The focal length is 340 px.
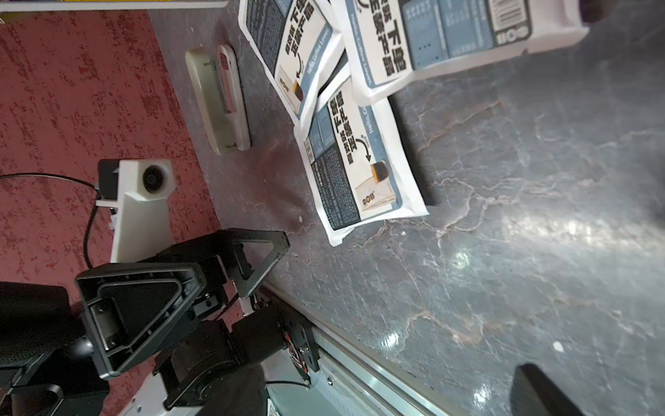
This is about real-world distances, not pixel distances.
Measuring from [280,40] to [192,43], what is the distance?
0.29 meters

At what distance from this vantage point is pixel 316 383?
491 millimetres

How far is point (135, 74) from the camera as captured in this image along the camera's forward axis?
0.70 meters

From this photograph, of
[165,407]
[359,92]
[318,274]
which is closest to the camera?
[359,92]

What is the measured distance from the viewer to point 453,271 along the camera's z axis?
7.40 inches

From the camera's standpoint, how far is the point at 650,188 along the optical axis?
9.6cm

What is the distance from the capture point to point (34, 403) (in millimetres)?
322

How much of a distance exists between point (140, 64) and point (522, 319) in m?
0.77

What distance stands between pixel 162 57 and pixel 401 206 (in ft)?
2.29

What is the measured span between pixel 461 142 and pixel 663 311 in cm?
9.7

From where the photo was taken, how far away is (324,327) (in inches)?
15.90

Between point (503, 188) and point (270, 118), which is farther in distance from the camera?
point (270, 118)

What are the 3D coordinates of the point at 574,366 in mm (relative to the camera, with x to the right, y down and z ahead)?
(110, 67, 141)

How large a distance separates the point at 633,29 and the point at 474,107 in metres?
0.06

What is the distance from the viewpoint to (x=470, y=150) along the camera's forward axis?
0.495 ft

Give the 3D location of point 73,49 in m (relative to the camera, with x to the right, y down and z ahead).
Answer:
(-0.440, -0.259, 0.651)

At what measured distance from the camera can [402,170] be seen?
0.598 ft

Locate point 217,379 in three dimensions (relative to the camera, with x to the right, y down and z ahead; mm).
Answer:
(-131, 188, 435)

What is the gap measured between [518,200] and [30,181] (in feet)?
2.51

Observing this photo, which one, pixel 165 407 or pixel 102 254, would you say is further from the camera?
pixel 102 254

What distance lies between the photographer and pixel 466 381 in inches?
8.32

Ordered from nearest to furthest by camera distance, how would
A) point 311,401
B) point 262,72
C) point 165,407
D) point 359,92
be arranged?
point 359,92 < point 262,72 < point 165,407 < point 311,401
